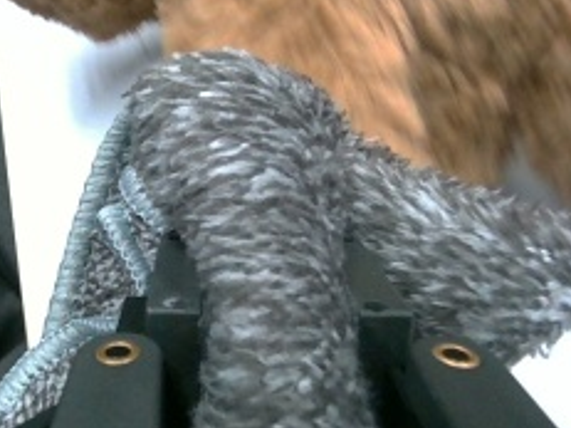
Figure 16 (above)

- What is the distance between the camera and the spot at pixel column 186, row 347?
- 2.9 in
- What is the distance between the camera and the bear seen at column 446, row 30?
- 6.5 in
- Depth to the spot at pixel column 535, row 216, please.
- 4.5 in
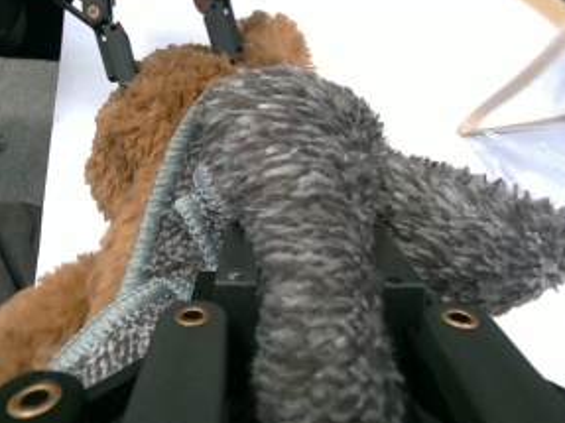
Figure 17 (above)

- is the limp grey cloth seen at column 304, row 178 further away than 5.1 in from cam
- No
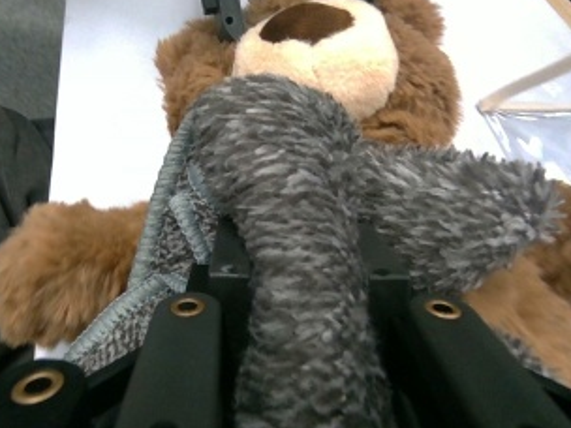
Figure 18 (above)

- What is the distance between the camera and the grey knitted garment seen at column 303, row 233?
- 3.0 in
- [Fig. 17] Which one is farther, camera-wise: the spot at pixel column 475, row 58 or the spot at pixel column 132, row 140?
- The spot at pixel column 475, row 58
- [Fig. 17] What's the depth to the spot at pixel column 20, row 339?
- 5.5 in
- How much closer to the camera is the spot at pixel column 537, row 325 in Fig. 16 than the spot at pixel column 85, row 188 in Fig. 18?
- 4.2 in
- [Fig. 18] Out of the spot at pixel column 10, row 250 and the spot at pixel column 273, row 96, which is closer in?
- The spot at pixel column 273, row 96
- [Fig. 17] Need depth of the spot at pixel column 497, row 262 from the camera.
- 3.8 in
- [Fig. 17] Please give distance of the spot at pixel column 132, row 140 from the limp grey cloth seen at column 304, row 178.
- 4.8 in
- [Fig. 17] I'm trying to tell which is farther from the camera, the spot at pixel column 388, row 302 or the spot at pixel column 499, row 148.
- The spot at pixel column 499, row 148
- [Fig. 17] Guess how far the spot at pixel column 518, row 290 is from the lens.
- 3.9 in
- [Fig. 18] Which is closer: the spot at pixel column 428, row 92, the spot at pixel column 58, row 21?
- The spot at pixel column 428, row 92
